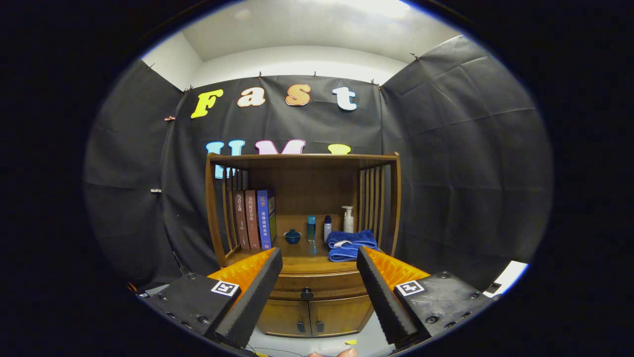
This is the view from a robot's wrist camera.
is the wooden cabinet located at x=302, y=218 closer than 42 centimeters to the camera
no
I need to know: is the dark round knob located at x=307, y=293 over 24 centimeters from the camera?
yes
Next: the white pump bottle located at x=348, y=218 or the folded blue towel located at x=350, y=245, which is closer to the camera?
I'd say the folded blue towel.
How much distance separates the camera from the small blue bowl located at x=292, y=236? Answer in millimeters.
It's 661 millimeters away.
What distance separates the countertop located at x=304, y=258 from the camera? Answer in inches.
Approximately 20.9 inches.
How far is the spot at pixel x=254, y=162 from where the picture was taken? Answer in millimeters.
The camera is 485 millimeters from the spot at pixel x=254, y=162.
